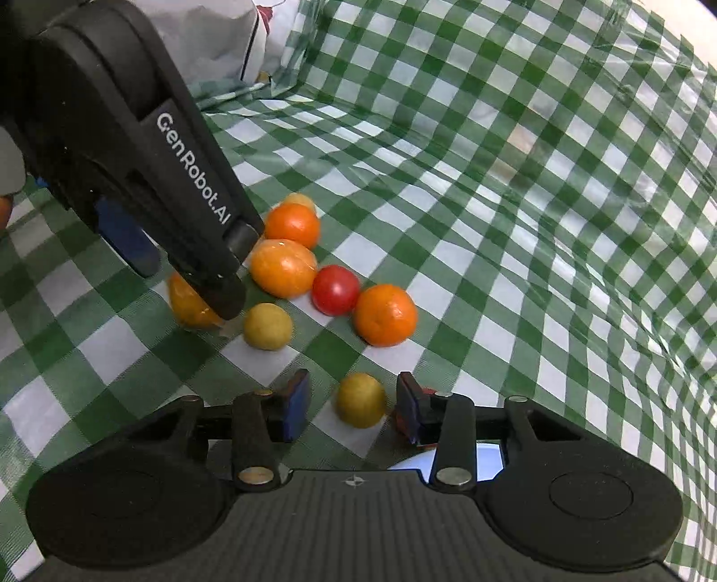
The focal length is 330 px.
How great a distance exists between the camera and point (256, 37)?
0.325 metres

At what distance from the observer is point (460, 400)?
9.6cm

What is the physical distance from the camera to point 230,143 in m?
0.291

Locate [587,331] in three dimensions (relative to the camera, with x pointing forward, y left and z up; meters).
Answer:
(0.284, -0.239, -0.033)

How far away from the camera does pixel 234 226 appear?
0.300 feet

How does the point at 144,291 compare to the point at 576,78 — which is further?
the point at 576,78

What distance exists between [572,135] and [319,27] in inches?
15.40

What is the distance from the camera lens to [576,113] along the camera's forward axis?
0.314 metres

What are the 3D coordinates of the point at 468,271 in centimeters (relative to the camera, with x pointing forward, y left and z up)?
(27.8, -9.9, 2.4)

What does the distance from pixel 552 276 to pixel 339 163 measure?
0.263 metres

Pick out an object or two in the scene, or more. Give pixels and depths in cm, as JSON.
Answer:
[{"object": "small yellow fruit", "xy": [360, 399], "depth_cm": 15.9}, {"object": "wrapped orange", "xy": [188, 304], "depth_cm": 15.4}, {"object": "bare orange", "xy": [384, 314], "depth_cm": 19.5}, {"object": "checked table", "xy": [492, 269], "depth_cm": 29.0}]

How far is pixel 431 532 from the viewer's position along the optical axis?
41mm

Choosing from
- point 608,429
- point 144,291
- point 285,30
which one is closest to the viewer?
point 144,291

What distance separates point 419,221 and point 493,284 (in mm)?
88

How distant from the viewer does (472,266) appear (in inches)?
11.17

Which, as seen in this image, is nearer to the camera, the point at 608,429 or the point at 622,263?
the point at 608,429

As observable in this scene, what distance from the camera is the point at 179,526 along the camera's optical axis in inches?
1.47

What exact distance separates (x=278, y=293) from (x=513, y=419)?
15.3cm
